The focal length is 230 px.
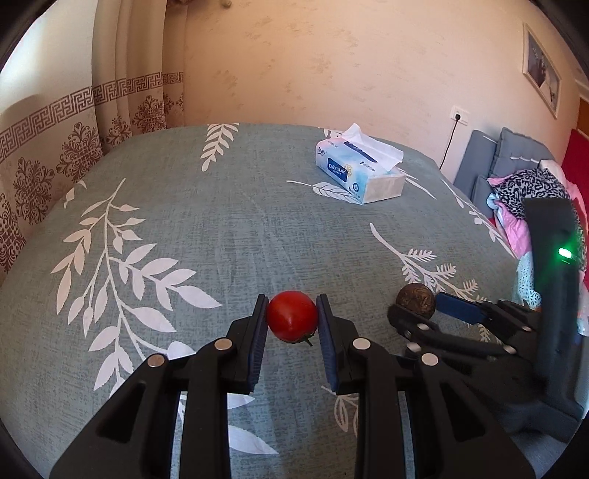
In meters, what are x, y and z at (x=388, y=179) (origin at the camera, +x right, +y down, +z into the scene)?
(0.136, -0.089, 0.290)

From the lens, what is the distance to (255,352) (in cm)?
7.8

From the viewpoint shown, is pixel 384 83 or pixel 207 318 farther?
pixel 384 83

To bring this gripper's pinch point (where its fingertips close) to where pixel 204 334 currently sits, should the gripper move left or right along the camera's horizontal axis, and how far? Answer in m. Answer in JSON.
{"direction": "left", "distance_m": 0.066}

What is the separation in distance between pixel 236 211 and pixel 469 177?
1.589 meters

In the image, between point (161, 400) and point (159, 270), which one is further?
point (159, 270)

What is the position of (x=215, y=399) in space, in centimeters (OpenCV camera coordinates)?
(-2.1, 4.3, 4.9)

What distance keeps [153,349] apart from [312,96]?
3.564 feet

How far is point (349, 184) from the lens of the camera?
306 millimetres

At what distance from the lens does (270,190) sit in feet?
0.963

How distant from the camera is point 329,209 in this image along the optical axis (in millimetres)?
277

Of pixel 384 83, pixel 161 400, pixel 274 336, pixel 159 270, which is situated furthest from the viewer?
pixel 384 83

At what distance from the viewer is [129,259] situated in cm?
18.6

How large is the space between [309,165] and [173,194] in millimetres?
220

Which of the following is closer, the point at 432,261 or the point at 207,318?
the point at 207,318

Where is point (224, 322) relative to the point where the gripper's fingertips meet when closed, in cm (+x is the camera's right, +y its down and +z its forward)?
(-5.2, 2.6, 3.3)

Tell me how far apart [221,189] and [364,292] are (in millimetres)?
214

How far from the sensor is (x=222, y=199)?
0.269m

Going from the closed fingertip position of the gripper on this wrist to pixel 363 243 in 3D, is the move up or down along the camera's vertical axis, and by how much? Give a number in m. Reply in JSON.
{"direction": "up", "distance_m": 0.035}

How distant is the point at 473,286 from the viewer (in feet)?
0.707

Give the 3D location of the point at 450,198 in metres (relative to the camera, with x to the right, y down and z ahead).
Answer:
(0.319, -0.091, 0.369)

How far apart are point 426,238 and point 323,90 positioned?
0.926 metres

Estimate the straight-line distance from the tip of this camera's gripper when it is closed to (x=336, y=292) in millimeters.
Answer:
78

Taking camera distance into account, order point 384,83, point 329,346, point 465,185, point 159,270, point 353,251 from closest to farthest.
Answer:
point 329,346 < point 159,270 < point 353,251 < point 384,83 < point 465,185

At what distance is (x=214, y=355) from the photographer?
2.71 inches

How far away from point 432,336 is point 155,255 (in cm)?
24.0

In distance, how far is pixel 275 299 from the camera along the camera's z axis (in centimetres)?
11.2
